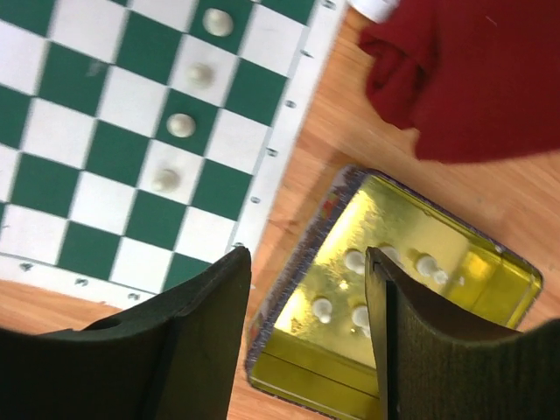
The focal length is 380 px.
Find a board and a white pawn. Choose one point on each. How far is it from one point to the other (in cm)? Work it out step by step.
Board: at (73, 83), depth: about 24.3 cm
White pawn: at (215, 21), depth: about 24.7 cm
Gap in the image plane: about 10.1 cm
Depth gap = 24.7 - 24.3 = 0.4 cm
Straight-line distance = sqrt(gap in the image plane^2 + depth gap^2) = sqrt(10.1^2 + 0.4^2) = 10.1 cm
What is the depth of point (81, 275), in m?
0.271
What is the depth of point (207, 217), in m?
0.278
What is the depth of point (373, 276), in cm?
12.3
